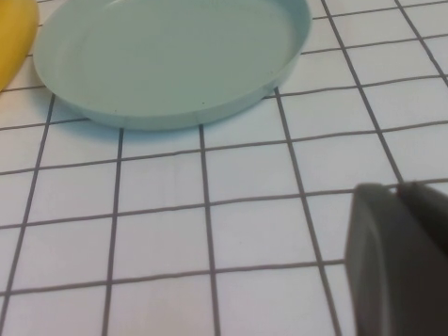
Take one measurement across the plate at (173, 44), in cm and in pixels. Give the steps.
Physical size ≈ 18.5 cm
Edge pixels: (36, 66), (310, 23)
Size in pixels = √((310 − 36)² + (66 − 23)²) = 277 px
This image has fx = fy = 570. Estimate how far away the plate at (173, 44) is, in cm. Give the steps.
Depth = focal length × physical size / size in pixels = 570 × 18.5 / 277 = 38.1 cm
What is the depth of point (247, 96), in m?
0.331
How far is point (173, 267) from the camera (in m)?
0.267
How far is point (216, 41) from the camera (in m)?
0.397
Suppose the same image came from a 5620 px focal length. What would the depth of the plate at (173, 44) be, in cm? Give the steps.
Depth = focal length × physical size / size in pixels = 5620 × 18.5 / 277 = 375.3 cm
